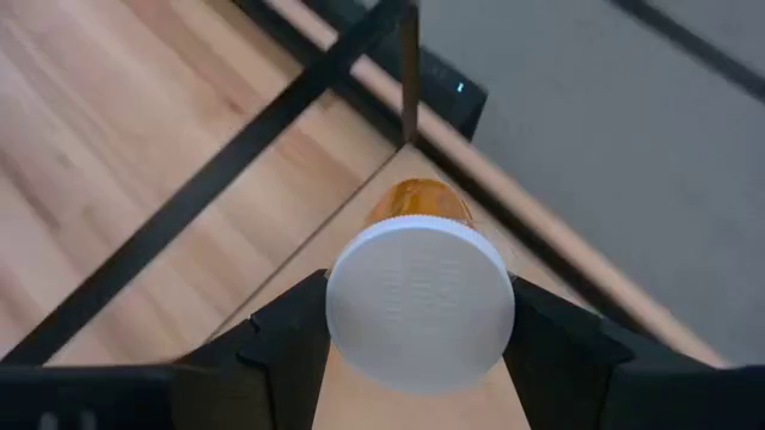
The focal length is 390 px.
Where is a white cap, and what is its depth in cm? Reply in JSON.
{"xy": [421, 302], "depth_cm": 9.1}
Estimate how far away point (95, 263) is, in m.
0.325
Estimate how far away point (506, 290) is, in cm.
8.8
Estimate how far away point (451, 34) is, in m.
1.211
